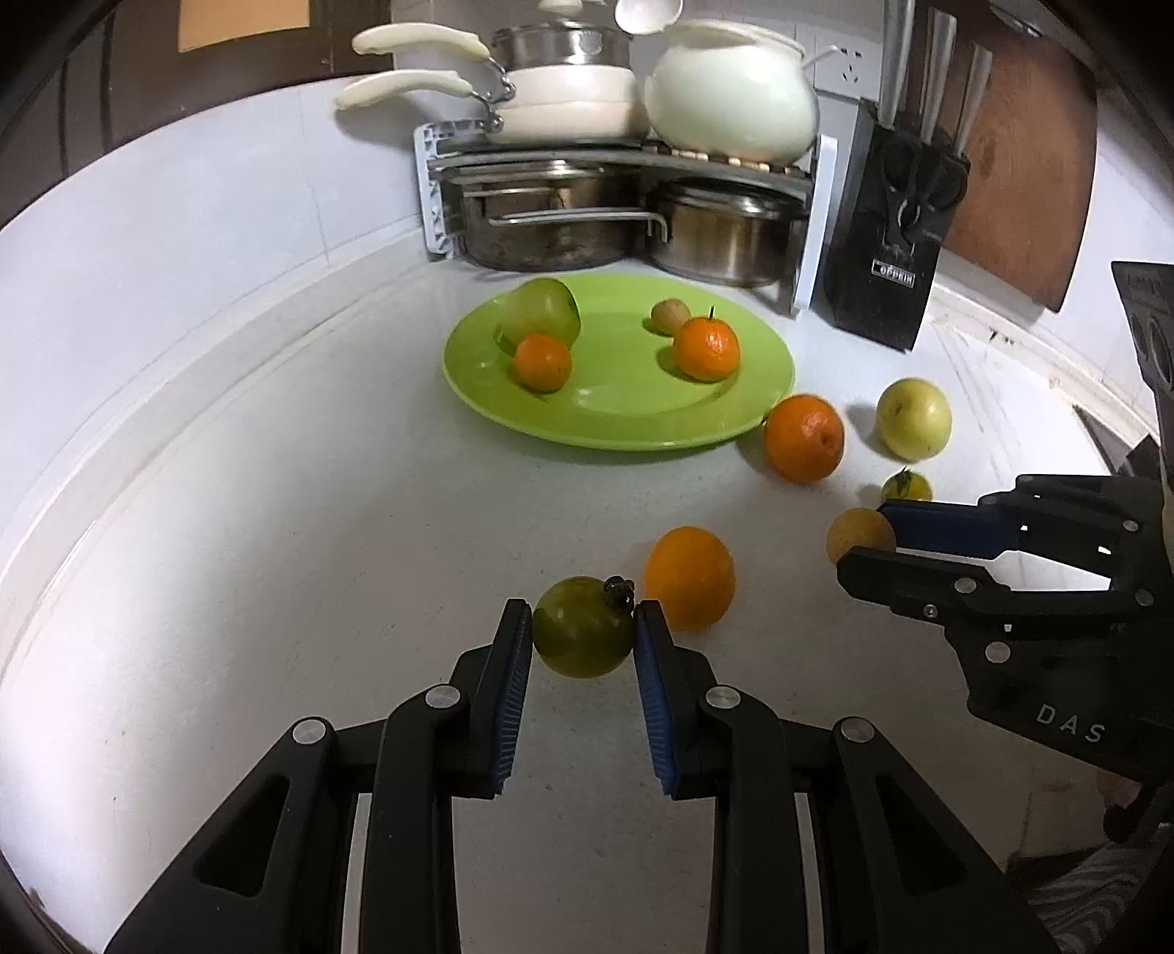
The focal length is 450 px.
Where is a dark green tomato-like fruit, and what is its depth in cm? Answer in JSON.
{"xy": [582, 637], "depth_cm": 11.0}
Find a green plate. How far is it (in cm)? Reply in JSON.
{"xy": [624, 418], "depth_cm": 22.9}
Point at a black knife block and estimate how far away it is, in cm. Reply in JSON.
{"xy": [891, 243], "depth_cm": 27.2}
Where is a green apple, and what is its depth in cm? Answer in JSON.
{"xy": [541, 312], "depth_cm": 24.9}
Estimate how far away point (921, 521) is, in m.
0.13
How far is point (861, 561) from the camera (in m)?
0.12
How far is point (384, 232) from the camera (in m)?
0.39
